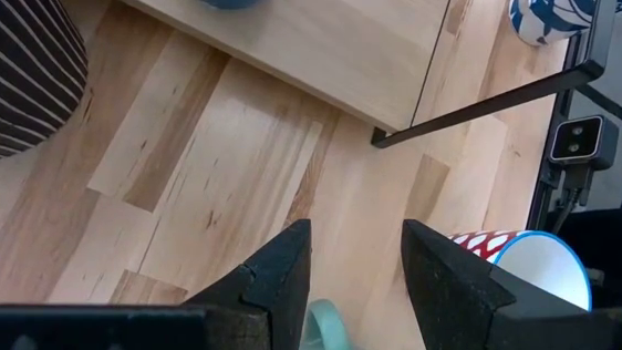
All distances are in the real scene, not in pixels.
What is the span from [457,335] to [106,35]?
283 millimetres

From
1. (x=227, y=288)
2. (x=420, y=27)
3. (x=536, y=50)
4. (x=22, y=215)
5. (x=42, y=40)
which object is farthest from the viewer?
(x=536, y=50)

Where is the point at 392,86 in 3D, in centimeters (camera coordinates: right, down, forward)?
(6.1, -6.5, 26.3)

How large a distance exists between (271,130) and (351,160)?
0.229ft

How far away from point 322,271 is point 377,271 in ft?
0.158

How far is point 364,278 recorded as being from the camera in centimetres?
28.9

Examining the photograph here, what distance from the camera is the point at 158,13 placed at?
225 mm

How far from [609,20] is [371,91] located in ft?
0.469

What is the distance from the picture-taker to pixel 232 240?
0.264 m

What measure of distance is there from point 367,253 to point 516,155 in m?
0.190

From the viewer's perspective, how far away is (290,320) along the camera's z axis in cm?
7.3

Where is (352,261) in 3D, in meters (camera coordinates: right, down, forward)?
(0.034, 0.070, 0.288)

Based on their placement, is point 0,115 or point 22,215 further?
point 22,215

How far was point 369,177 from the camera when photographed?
11.84 inches

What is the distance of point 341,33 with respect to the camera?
25.6 cm

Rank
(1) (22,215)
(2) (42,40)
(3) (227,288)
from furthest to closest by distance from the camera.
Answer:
(1) (22,215) > (2) (42,40) > (3) (227,288)

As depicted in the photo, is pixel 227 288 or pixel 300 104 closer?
pixel 227 288

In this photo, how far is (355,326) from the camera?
0.283 m

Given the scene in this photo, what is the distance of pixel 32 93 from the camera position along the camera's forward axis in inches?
7.43

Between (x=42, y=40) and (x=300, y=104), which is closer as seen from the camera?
(x=42, y=40)

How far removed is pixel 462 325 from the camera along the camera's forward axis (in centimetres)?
6.9

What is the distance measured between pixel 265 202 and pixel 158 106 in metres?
0.102

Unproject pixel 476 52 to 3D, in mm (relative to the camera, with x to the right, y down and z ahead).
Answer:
(166, -123, 350)
